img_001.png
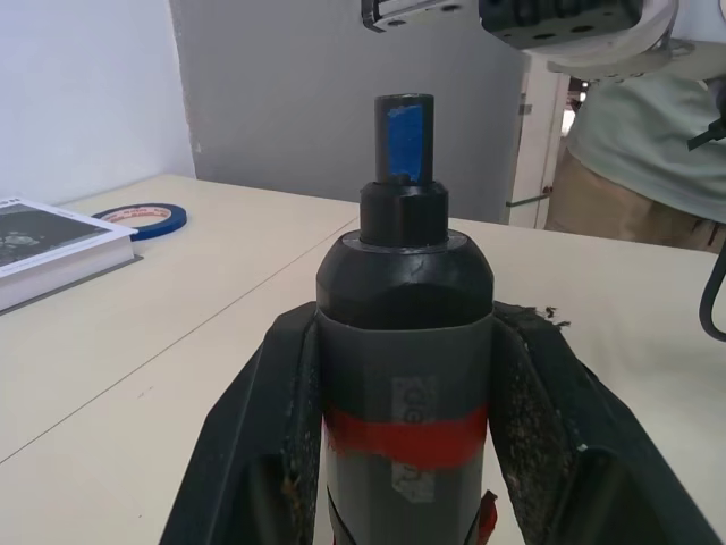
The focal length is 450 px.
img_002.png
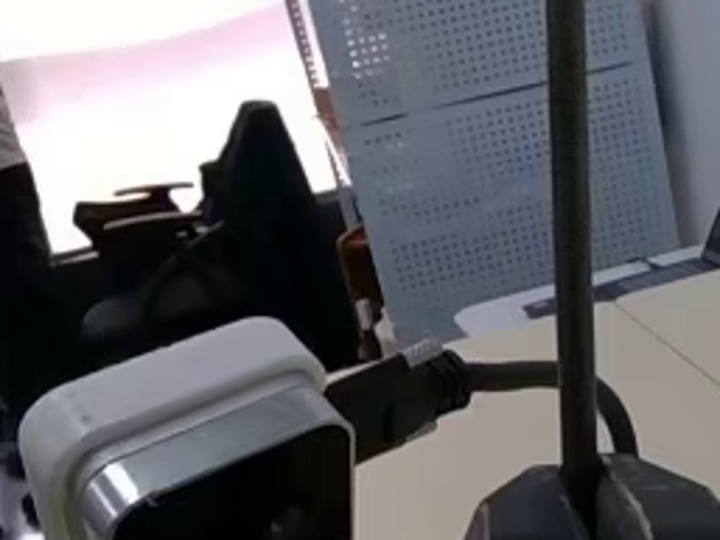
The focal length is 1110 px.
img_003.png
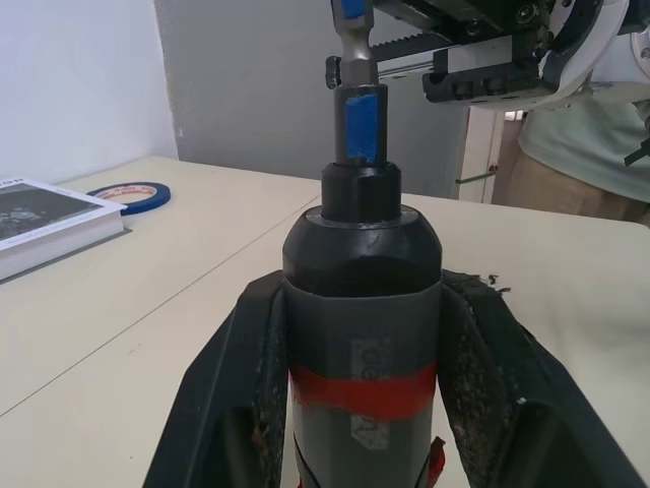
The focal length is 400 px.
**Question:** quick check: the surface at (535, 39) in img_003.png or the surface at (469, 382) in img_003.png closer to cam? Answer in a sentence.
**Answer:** Depth-wise, of the surface at (535, 39) in img_003.png and the surface at (469, 382) in img_003.png, the nearer is the surface at (469, 382) in img_003.png.

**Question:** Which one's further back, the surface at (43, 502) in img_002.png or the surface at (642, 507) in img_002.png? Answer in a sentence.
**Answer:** In terms of distance to the camera, between the surface at (43, 502) in img_002.png and the surface at (642, 507) in img_002.png the larger belongs to the surface at (43, 502) in img_002.png.

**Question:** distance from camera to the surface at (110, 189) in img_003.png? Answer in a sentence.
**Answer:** Along the camera's viewing axis, the surface at (110, 189) in img_003.png is 552 millimeters out.

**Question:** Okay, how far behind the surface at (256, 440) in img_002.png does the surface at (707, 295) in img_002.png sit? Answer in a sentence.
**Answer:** Behind the surface at (256, 440) in img_002.png, at a greater camera distance, sits the surface at (707, 295) in img_002.png, by 612 millimeters.

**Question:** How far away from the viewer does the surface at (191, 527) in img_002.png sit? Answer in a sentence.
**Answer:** The distance from the camera to the surface at (191, 527) in img_002.png is 162 millimeters.

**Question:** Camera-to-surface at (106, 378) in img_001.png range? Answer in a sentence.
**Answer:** The surface at (106, 378) in img_001.png sits 277 millimeters from the camera.

